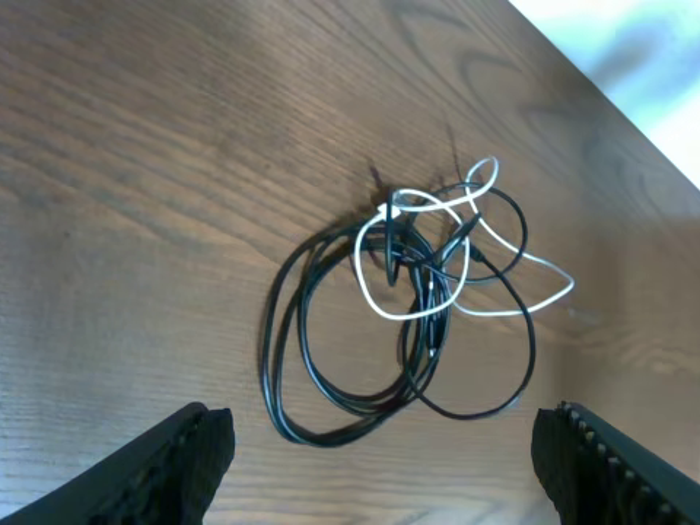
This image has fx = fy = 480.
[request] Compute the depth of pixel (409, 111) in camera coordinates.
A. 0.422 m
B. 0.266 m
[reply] A. 0.422 m
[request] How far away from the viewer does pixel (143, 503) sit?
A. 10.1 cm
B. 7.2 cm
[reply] B. 7.2 cm
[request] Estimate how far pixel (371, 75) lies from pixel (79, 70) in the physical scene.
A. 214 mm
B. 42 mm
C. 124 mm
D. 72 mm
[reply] A. 214 mm
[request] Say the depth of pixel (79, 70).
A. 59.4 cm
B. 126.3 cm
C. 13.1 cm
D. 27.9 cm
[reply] D. 27.9 cm
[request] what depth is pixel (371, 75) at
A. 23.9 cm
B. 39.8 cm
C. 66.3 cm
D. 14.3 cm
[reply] B. 39.8 cm
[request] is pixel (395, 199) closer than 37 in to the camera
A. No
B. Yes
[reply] B. Yes
